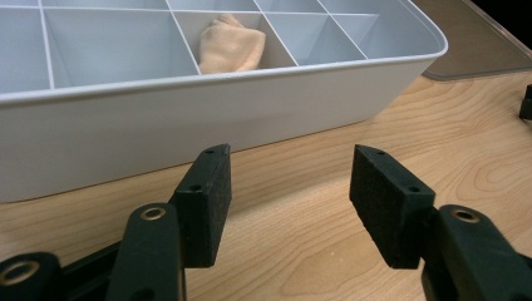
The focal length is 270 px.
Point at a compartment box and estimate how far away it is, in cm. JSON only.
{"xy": [116, 109], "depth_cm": 10.1}
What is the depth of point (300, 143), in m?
0.21
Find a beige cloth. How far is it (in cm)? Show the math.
Location: (231, 47)
Opposite edges: (201, 43), (264, 43)
Span in pixels = 264 − 201 = 63 px
Real span ≈ 4.0 cm
Distance = focal length × real span ÷ span in pixels = 270 × 4.0 ÷ 63 = 17.1 cm
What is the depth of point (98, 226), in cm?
13.8
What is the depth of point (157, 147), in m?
0.14
